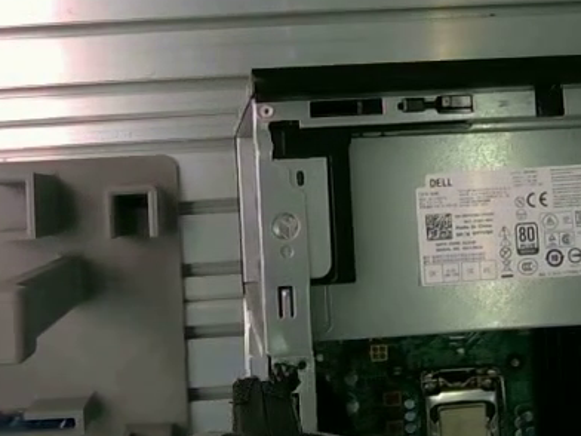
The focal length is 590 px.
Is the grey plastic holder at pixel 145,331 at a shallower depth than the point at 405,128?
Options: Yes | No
No

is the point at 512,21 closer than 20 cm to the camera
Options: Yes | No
No

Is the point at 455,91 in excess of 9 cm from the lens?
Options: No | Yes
Yes

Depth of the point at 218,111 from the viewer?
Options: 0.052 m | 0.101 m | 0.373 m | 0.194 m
0.373 m

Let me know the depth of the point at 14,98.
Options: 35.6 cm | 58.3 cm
35.6 cm

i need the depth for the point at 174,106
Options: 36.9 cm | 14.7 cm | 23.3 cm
36.9 cm

